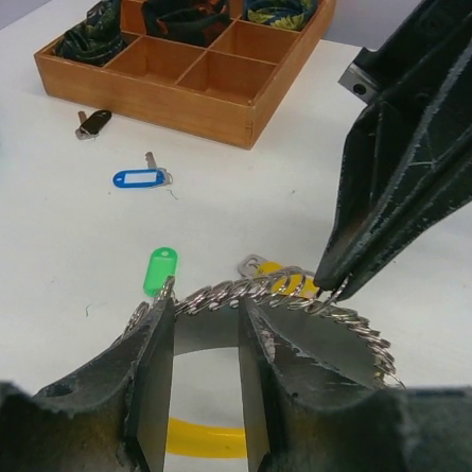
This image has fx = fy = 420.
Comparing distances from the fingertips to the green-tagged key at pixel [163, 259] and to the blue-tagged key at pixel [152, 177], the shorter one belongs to the green-tagged key.
